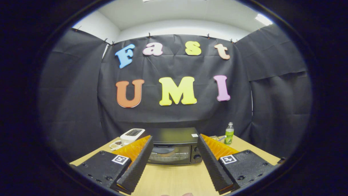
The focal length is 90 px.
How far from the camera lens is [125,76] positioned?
899mm

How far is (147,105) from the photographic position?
836 mm

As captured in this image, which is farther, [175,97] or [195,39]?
[195,39]

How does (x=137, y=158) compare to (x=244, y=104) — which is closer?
(x=137, y=158)

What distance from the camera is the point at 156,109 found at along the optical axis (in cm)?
83.0

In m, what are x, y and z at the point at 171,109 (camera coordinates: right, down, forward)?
(-0.020, 0.114, 0.834)

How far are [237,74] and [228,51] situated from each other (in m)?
0.385

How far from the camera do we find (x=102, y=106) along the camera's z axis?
2.653ft

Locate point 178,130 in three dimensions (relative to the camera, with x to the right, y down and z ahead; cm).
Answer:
(2.2, 22.2, 52.6)

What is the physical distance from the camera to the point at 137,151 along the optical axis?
0.296 feet

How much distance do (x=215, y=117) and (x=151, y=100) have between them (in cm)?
64.7

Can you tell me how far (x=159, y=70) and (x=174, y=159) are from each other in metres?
0.878

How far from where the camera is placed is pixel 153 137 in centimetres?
41.9

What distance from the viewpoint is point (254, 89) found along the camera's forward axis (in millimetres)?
782

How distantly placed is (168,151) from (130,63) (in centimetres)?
103.3

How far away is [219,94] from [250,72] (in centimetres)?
58.2

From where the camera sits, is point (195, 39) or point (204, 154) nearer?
point (204, 154)

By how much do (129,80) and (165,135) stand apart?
0.751 m

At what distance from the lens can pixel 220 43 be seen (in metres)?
0.978

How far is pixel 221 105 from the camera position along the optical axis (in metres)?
0.839

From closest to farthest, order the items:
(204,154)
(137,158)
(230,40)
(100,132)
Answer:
1. (137,158)
2. (204,154)
3. (100,132)
4. (230,40)

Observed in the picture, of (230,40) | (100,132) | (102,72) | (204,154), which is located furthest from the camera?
(230,40)

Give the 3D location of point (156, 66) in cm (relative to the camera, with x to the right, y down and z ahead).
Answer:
(-19.1, -37.8, 92.5)
